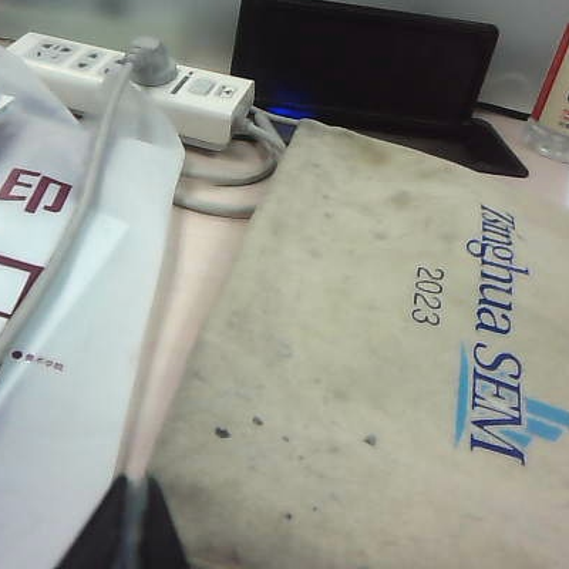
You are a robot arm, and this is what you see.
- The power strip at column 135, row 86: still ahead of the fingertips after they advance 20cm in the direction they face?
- yep
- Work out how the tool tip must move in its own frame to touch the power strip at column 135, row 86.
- left by 3.9cm, down by 5.5cm, forward by 39.0cm
